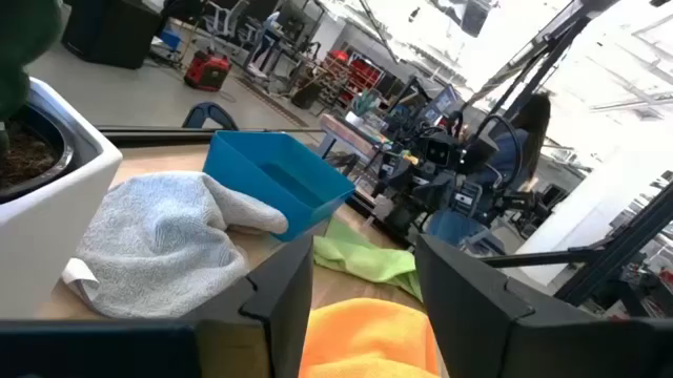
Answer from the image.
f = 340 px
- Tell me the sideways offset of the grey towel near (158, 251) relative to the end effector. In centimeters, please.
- 17.8 centimeters to the left
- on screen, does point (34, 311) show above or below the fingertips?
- below
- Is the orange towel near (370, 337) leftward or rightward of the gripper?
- right
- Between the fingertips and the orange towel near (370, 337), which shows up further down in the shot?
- the orange towel near (370, 337)
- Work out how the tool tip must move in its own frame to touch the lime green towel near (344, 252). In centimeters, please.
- 0.3 centimeters to the left, 21.1 centimeters down and 36.5 centimeters forward
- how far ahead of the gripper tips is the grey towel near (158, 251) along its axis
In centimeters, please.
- 17.9 centimeters
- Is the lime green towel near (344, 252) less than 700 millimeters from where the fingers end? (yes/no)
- yes
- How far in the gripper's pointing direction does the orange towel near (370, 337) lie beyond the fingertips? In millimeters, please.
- 171 millimeters
